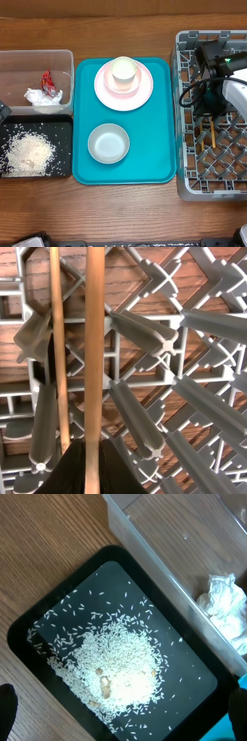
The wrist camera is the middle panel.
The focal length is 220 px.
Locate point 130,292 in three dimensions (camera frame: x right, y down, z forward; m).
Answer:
(0.004, -0.059, 0.169)

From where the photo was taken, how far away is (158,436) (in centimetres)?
11.0

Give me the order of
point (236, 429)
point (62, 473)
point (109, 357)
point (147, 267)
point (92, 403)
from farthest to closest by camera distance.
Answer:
1. point (109, 357)
2. point (147, 267)
3. point (236, 429)
4. point (92, 403)
5. point (62, 473)

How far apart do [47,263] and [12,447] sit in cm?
15.6

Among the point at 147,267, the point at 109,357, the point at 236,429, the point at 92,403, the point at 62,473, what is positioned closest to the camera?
the point at 62,473

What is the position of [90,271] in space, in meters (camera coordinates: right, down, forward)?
(-0.011, -0.034, 0.074)

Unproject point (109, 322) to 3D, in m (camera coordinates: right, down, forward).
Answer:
(-0.010, -0.034, 0.155)

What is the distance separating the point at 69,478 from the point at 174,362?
0.141m

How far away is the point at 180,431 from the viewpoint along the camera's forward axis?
0.204 meters

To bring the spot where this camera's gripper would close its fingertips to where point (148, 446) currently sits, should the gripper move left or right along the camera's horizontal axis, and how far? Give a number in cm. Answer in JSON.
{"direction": "right", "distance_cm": 2.5}

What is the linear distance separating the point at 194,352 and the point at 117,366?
2.67 inches

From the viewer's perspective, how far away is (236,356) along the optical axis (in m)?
0.195

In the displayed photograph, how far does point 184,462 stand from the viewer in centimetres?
17.7

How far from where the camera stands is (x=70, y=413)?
6.57 inches

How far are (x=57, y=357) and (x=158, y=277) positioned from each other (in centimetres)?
8.2

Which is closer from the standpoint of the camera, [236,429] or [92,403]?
[92,403]

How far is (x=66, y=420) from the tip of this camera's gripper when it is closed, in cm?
6.7

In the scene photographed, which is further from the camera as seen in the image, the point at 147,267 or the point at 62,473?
the point at 147,267

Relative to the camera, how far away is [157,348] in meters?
0.089

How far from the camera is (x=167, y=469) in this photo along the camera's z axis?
0.750 ft

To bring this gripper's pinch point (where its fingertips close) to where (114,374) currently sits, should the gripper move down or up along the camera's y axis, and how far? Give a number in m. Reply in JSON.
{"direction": "up", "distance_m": 0.031}

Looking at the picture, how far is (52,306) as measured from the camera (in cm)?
13.8

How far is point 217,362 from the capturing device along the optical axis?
0.569 ft

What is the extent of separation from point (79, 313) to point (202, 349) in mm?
104

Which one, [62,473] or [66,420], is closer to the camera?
[62,473]

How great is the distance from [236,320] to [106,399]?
0.103 meters

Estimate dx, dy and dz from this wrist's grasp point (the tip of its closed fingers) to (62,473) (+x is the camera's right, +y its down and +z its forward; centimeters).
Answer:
(-0.4, -0.5, -3.1)
